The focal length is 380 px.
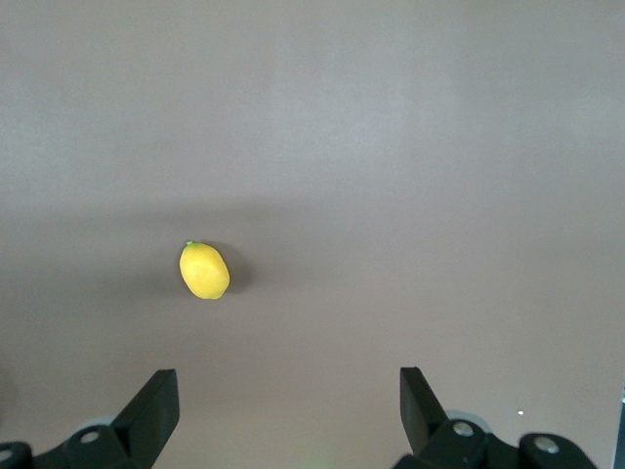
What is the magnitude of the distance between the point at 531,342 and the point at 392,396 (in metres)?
0.26

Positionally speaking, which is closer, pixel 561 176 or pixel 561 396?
pixel 561 176

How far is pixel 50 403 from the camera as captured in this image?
2.010 feet

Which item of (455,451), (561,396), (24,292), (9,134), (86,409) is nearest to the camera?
(455,451)

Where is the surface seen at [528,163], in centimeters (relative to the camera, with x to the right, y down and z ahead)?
(33.5, -11.3, 58.7)

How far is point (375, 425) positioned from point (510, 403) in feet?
0.81

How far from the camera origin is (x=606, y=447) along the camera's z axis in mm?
708

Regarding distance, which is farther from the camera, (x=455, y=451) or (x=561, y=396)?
(x=561, y=396)

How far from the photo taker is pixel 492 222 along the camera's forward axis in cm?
60.3

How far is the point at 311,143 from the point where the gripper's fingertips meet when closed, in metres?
0.44

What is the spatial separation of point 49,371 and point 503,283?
75.5cm

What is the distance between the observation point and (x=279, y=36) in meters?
0.53

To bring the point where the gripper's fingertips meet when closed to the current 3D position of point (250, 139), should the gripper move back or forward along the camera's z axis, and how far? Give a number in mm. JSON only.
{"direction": "forward", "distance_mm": 389}

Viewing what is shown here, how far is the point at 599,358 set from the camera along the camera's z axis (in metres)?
0.67

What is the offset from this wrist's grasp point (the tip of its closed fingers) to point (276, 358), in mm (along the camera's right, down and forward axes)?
(-52, 143, 462)

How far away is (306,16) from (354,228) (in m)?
0.31

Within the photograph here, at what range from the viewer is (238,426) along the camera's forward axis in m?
0.65

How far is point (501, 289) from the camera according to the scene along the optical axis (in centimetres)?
62.8

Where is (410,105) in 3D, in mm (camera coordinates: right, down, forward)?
(142, -194, 558)

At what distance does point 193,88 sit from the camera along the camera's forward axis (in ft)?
1.75

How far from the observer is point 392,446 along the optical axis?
2.217 feet

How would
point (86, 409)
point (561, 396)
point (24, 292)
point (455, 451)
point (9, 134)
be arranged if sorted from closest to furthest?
point (455, 451)
point (9, 134)
point (24, 292)
point (86, 409)
point (561, 396)

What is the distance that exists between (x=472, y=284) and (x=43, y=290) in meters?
0.68

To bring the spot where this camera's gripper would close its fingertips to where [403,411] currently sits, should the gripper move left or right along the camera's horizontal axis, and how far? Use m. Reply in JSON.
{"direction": "right", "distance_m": 0.045}

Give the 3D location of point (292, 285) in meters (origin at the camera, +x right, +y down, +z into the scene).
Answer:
(-0.036, 0.079, 0.602)

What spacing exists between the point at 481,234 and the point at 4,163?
2.377ft

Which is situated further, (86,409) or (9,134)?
(86,409)
